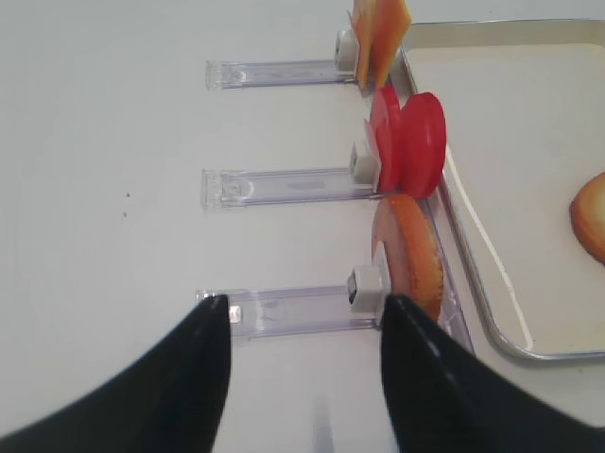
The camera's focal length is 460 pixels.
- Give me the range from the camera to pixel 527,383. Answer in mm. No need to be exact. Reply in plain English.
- Looks like 308 mm.
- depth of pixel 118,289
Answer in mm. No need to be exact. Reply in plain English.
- Estimated at 341 mm.
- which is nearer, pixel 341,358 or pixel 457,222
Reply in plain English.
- That would be pixel 341,358.
